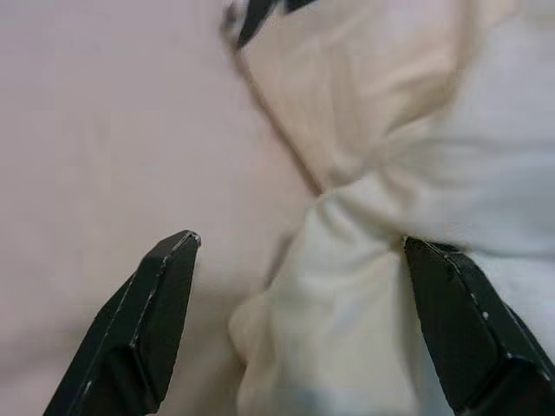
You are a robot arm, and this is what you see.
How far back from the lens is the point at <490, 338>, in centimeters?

Approximately 7.0 centimeters.

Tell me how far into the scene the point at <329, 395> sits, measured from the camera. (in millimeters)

Approximately 89 millimeters.

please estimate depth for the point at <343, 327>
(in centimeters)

Maybe 9.6 centimeters.

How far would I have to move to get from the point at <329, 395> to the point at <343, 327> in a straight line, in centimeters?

They're about 1.7 centimeters apart.

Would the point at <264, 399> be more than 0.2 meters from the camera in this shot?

Nope

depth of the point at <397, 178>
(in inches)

4.1 inches from the camera.

